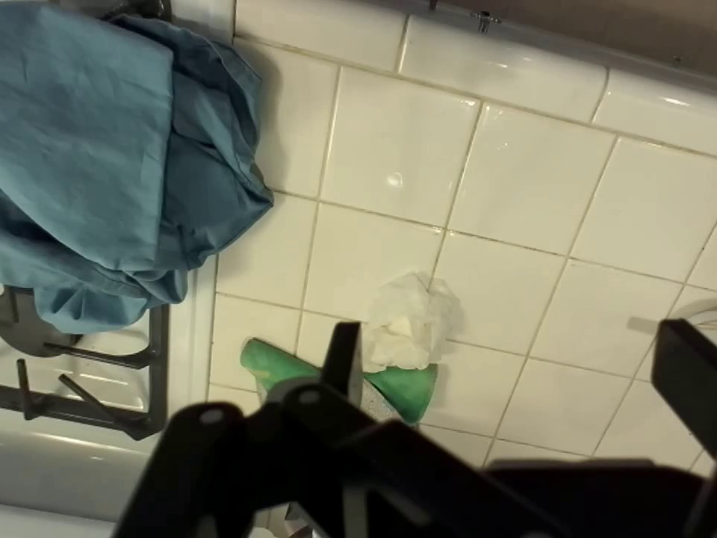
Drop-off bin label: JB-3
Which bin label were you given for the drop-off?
JB-3
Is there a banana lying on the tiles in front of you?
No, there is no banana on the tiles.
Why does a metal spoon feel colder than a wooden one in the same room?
Metal conducts heat away from your hand faster than wood does.
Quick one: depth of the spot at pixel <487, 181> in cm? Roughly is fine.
43 centimetres
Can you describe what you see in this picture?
My dark gripper is above a white tiled counter with a crumpled white tissue-like item and something green on it, next to a stove with a blue cloth draped over it.
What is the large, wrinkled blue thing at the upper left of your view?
It is a piece of blue cloth, bunched up over part of the stove.
